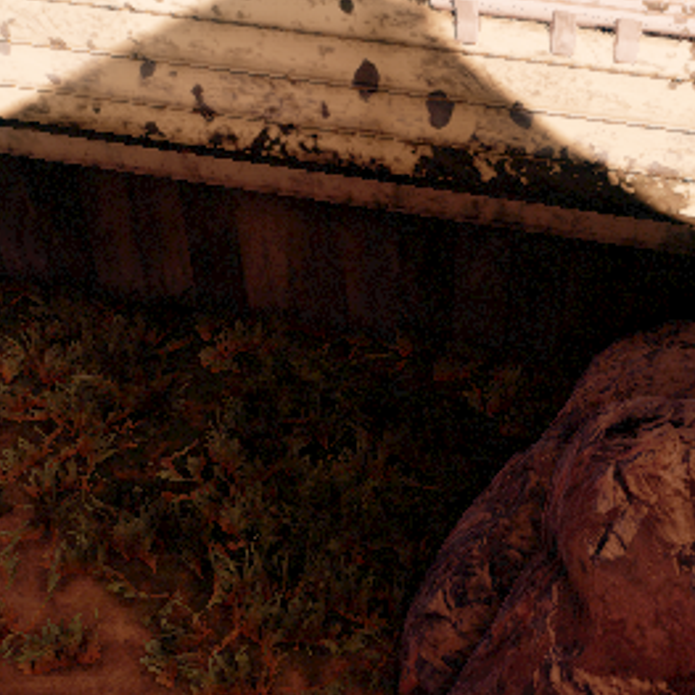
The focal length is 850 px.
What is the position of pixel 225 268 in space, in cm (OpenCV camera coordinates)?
(-59, -43, 469)

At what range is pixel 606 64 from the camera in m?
3.24

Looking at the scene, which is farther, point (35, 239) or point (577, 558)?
point (35, 239)

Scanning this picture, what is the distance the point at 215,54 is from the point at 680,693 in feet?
10.6

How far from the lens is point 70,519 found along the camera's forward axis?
3515mm

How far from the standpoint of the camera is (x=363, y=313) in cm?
455

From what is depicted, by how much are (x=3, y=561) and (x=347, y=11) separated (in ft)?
8.23

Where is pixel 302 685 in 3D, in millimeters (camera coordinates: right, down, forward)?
(-116, 1136, 3017)

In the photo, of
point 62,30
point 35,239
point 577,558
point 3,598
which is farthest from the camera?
point 35,239

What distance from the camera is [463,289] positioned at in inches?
167

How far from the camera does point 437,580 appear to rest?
292 centimetres

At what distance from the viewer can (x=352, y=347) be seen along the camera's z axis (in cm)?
461

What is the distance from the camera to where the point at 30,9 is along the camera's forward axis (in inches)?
160

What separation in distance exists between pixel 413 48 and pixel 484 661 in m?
2.45

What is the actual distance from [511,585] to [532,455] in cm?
49

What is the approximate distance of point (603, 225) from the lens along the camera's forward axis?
3.54 meters

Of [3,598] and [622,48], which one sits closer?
[622,48]

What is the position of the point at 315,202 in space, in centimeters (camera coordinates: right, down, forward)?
(-12, -73, 425)

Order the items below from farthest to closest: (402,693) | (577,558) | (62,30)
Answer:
(62,30) > (402,693) > (577,558)

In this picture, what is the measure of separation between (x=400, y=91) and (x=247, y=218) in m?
1.17

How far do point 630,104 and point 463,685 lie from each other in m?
2.32

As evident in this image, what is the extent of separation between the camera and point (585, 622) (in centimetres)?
186

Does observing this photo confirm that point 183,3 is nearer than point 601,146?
No
